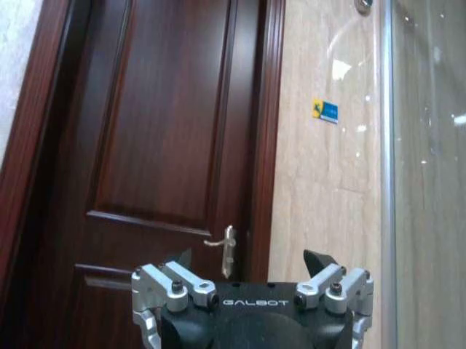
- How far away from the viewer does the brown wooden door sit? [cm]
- 90.4 cm
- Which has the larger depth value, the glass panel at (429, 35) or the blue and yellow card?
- The glass panel
